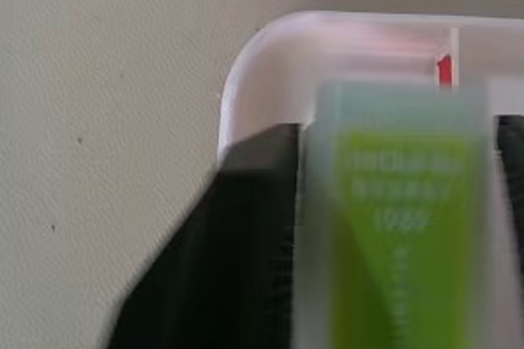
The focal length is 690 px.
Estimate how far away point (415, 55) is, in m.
0.13
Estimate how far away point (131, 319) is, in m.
0.07
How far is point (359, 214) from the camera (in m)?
0.09
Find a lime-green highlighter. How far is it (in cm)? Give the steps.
Location: (396, 334)
Opposite edges: (329, 292), (471, 292)
Size in pixels = 471 - 329 = 142 px
Actual size ≈ 1.8 cm
Distance from the camera = focal length × actual size / size in pixels = 690 × 1.8 / 142 = 8.7 cm
